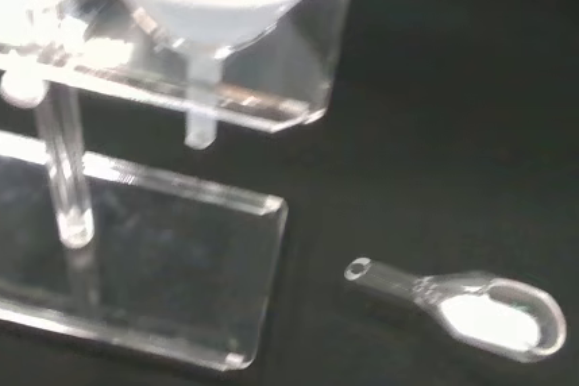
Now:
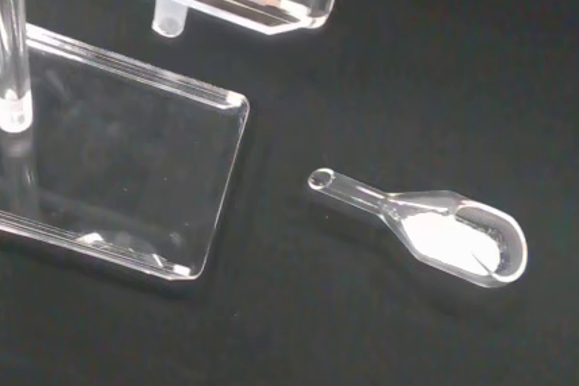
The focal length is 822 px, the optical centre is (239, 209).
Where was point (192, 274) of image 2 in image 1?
[244, 363]
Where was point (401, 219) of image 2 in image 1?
[437, 302]
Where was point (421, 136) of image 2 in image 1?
[450, 224]
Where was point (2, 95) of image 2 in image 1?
[66, 214]
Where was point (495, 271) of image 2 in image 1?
[535, 346]
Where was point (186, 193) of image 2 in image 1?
[234, 290]
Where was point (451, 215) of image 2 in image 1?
[485, 294]
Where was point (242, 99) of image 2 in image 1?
[280, 202]
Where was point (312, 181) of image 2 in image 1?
[349, 272]
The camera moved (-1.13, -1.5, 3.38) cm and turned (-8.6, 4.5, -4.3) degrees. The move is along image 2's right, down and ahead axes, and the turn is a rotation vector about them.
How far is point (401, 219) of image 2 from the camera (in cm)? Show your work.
Same point in image 1: (437, 302)
Lens distortion: small
Corrected for the turn = (437, 302) rotated by (8.6, -4.5, 4.3) degrees = (366, 190)
Disparity in x = 366 - 401 = -35 px
Pixels from centre = 366 - 239 = 127 px
Depth = (focal length · move right - pixels from centre · move ahead) / disparity = (822 · (-1.13) - 127 · 3.38) / (-35) = (-928.86 - 429.26) / (-35) = -1358.12 / (-35) = 38.8 cm
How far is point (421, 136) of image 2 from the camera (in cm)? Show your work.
Same point in image 1: (450, 224)
Lens distortion: small
Corrected for the turn = (450, 224) rotated by (8.6, -4.5, 4.3) degrees = (387, 114)
Disparity in x = 387 - 421 = -34 px
Pixels from centre = 387 - 239 = 148 px
Depth = (focal length · move right - pixels from centre · move ahead) / disparity = (822 · (-1.13) - 148 · 3.38) / (-34) = (-928.86 - 500.24) / (-34) = -1429.1 / (-34) = 42.0 cm
